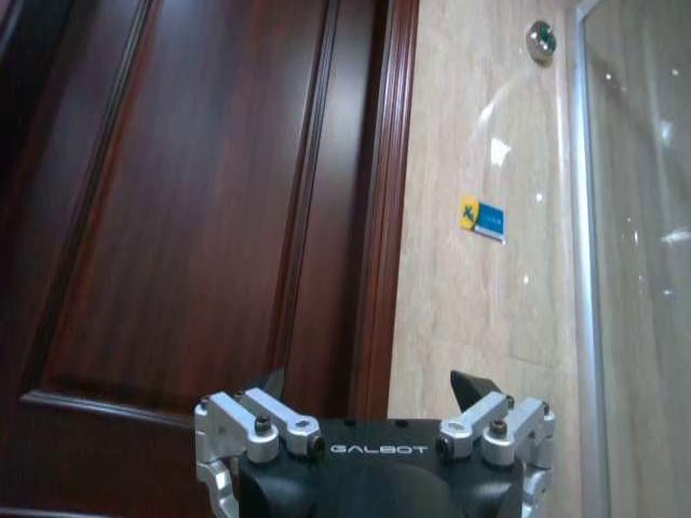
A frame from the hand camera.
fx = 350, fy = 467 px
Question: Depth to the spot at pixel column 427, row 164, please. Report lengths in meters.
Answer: 0.834 m.

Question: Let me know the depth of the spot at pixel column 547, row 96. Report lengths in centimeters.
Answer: 101.0 cm.

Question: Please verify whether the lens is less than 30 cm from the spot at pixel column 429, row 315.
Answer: No.

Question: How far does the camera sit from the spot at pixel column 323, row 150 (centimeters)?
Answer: 87.0 cm.

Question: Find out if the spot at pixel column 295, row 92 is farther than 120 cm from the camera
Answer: No.

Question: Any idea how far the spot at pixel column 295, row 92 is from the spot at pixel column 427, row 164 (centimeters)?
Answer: 35.4 cm.

